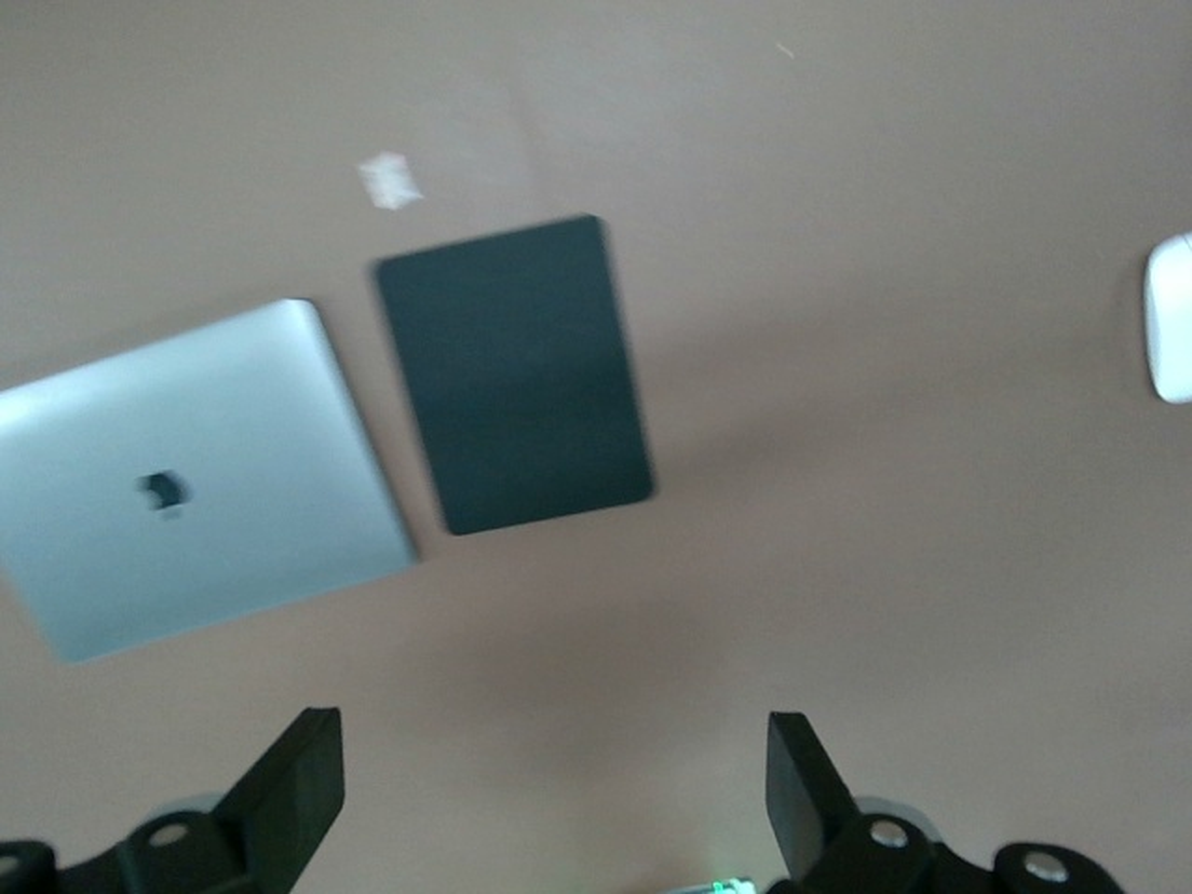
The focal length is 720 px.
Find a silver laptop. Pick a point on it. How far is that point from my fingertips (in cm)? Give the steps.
Where the fingertips would meet: at (556, 728), depth ≈ 16.4 cm
Silver laptop: at (192, 483), depth ≈ 52.9 cm
Forward = object depth - fingertip depth = 52.9 - 16.4 = 36.5 cm
Right of the fingertips ≈ -29.1 cm
Down from the fingertips ≈ -4.1 cm
Total distance = √(forward² + right² + down²) = √(36.5² + (-29.1)² + (-4.1)²) = 46.9 cm
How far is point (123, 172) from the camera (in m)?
0.474
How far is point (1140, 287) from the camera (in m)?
0.496
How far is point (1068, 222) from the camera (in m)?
0.483
